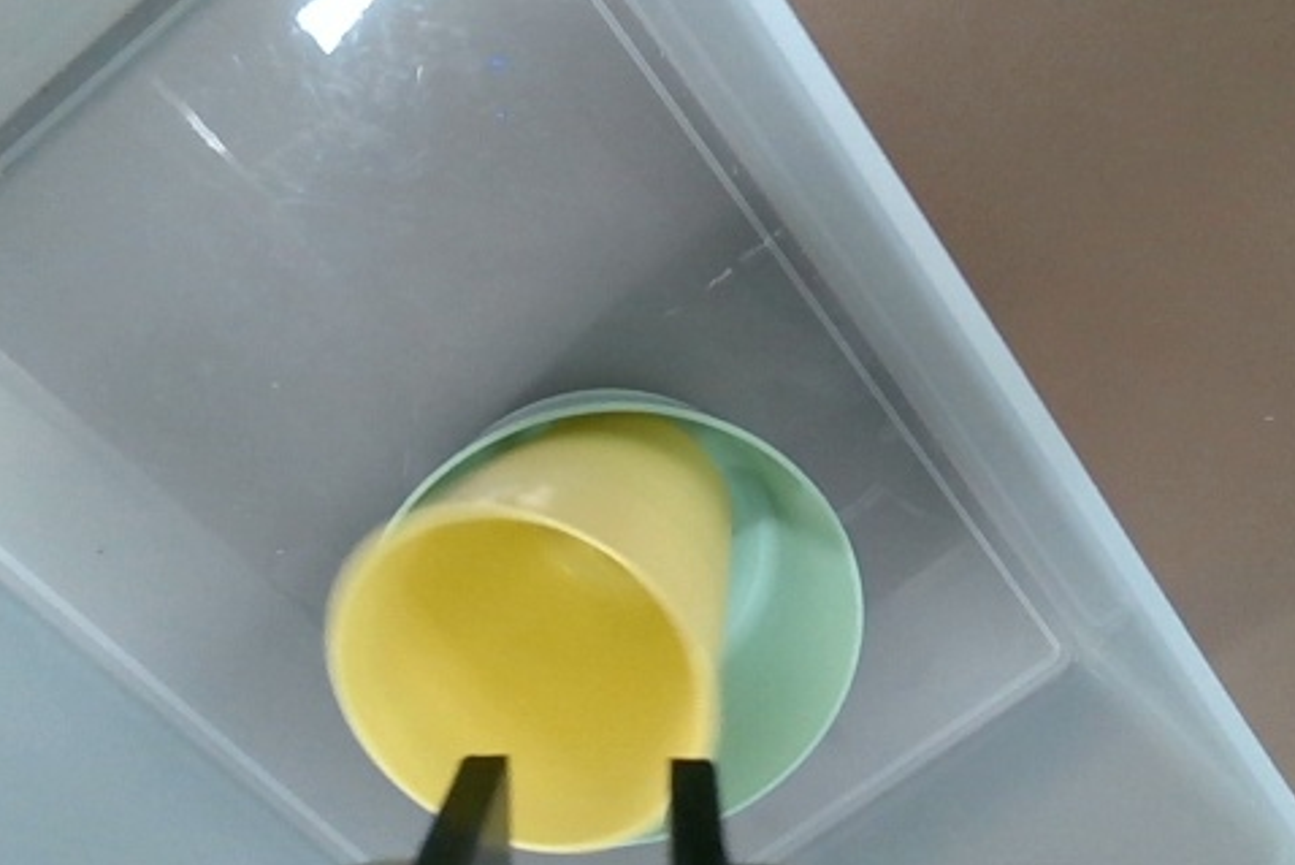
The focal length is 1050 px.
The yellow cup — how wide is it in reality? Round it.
Roughly 9 cm
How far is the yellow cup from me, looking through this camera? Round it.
Roughly 27 cm
